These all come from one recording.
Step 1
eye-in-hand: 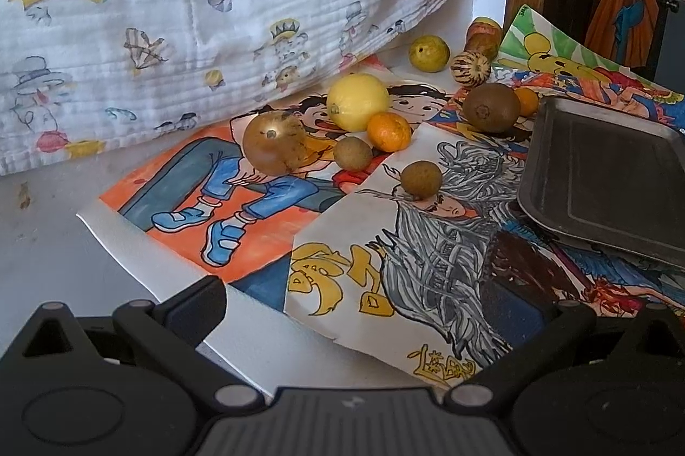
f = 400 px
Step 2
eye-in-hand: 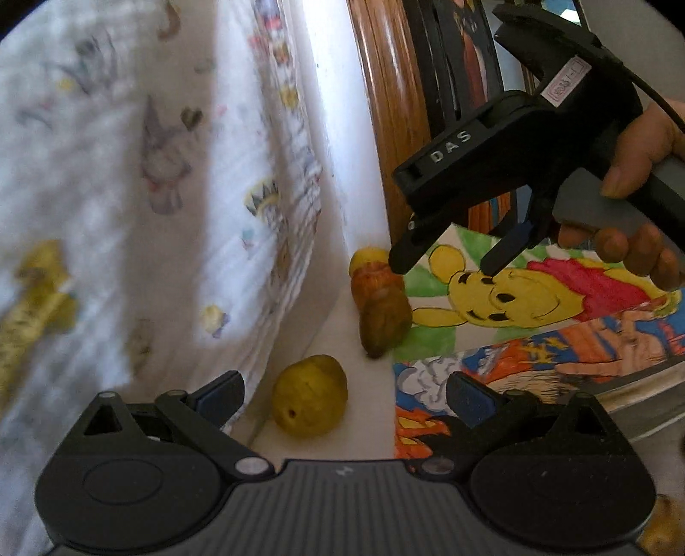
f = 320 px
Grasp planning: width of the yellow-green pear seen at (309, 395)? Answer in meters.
About 0.054 metres.
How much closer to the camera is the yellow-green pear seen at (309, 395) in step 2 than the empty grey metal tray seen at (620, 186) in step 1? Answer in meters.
0.108 metres.
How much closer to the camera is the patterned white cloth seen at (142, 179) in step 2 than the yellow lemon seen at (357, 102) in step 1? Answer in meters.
0.234 metres.
